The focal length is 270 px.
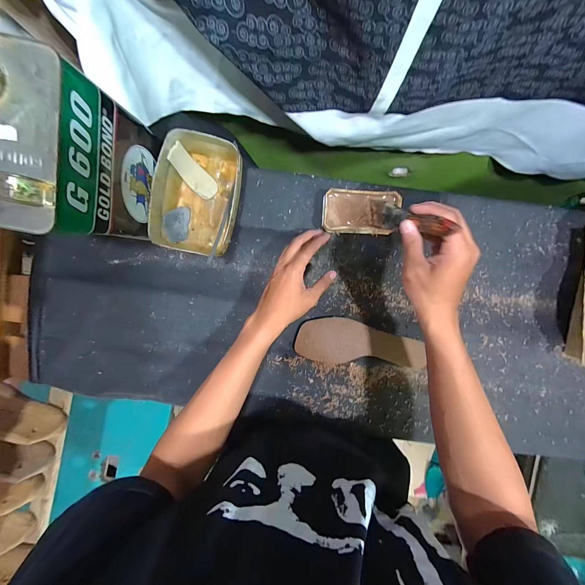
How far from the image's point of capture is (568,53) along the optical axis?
1.305ft

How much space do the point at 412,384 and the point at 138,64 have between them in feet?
2.431

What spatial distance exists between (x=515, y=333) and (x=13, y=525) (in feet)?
3.413

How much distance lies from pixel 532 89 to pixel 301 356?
0.620 meters

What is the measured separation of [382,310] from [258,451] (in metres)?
0.321

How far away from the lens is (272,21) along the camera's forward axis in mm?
362

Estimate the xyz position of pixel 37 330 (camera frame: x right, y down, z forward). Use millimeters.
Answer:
(-471, 70, 503)

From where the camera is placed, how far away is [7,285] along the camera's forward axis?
50.4 cm

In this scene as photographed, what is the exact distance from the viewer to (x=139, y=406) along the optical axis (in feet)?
2.649

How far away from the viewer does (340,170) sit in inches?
39.33

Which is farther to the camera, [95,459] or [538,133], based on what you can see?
[95,459]

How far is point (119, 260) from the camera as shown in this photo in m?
0.529

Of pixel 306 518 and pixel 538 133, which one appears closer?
pixel 306 518

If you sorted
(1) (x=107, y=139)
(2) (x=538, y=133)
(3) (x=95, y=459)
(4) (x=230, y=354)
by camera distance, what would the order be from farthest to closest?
1. (3) (x=95, y=459)
2. (2) (x=538, y=133)
3. (4) (x=230, y=354)
4. (1) (x=107, y=139)

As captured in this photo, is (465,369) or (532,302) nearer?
(465,369)

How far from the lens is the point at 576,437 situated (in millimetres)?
521

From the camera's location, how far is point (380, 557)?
22.4cm

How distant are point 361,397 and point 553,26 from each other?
60.6 centimetres

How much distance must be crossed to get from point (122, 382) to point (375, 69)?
26.58 inches

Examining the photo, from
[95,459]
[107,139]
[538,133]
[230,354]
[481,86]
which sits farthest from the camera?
[95,459]

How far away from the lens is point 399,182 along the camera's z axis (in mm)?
975

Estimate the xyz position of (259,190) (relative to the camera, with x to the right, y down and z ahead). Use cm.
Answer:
(-5.8, -18.0, 48.0)

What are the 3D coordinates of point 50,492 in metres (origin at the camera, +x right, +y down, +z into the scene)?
(-0.502, 0.417, 0.566)
